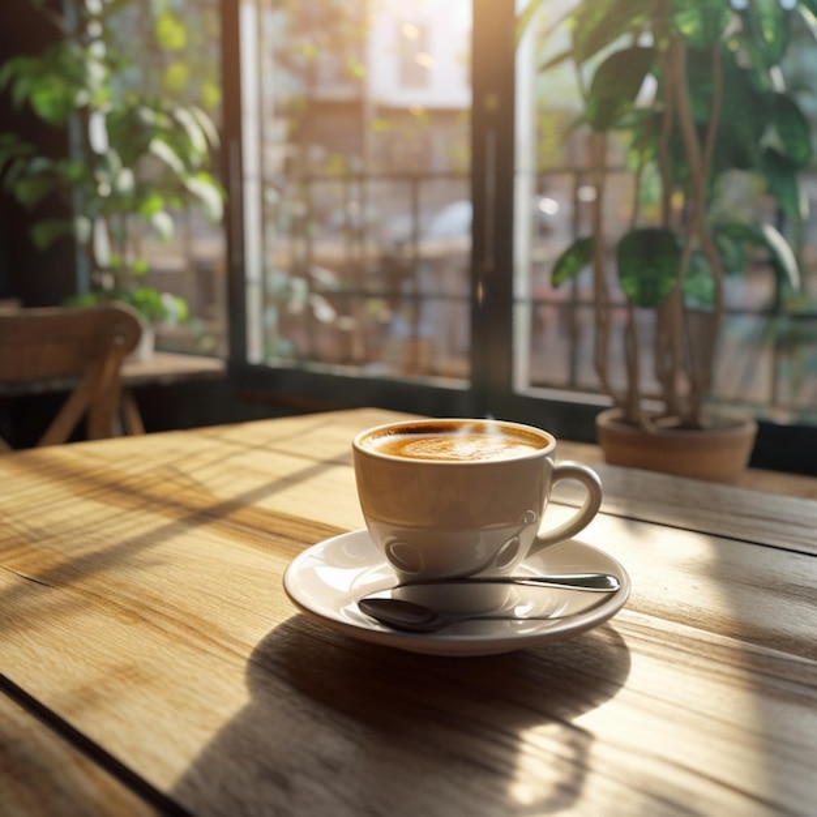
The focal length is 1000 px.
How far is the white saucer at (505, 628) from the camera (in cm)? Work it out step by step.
Edges: (282, 582), (629, 595)
True size across the view ~ 21.2 cm
Apparent size = sqrt((629 - 282)**2 + (595 - 582)**2) = 347 px
Distance from the camera = focal length * true size / apparent size = 1000 * 21.2 / 347 = 61.1 cm
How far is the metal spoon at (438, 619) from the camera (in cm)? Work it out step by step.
Edges: (358, 607), (619, 589)
True size across the view ~ 15.5 cm
Apparent size = sqrt((619 - 358)**2 + (607 - 589)**2) = 262 px
Distance from the camera = focal length * true size / apparent size = 1000 * 15.5 / 262 = 59.2 cm
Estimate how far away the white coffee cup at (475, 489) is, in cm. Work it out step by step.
Edges: (359, 503), (601, 487)
True size across the view ~ 14.3 cm
Apparent size = sqrt((601 - 359)**2 + (503 - 487)**2) = 243 px
Distance from the camera = focal length * true size / apparent size = 1000 * 14.3 / 243 = 58.8 cm
